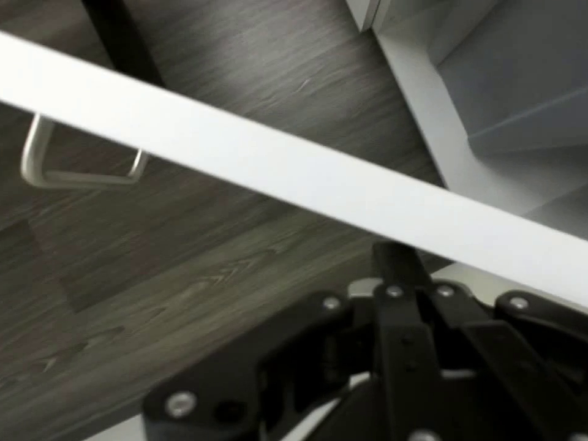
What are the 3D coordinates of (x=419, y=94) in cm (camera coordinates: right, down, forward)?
(25.4, -25.5, 89.9)

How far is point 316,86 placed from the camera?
102.4cm

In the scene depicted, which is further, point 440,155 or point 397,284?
point 440,155

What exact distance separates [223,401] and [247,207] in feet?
3.176

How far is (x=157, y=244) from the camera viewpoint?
105.3 cm

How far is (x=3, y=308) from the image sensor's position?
3.498 feet

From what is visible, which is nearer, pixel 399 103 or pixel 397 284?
pixel 397 284

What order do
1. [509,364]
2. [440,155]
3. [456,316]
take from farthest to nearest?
[440,155] → [456,316] → [509,364]

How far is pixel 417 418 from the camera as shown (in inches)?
2.85

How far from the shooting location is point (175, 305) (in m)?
1.068

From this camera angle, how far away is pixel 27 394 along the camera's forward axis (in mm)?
1084

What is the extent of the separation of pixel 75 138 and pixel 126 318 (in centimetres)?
42.8

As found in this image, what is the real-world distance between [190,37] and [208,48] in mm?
46

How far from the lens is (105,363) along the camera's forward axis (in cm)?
107.9

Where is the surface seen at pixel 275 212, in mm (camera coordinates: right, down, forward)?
(-42, -18, 1052)

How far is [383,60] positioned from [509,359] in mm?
1018

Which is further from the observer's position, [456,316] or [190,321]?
[190,321]

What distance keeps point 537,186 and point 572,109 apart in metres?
0.477

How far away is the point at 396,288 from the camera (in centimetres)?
12.8

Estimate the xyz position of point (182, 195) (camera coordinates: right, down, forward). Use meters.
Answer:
(-0.255, -0.058, 1.043)

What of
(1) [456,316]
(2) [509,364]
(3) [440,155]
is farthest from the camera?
(3) [440,155]

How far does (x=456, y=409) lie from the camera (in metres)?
0.081

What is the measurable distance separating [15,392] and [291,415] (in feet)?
4.032
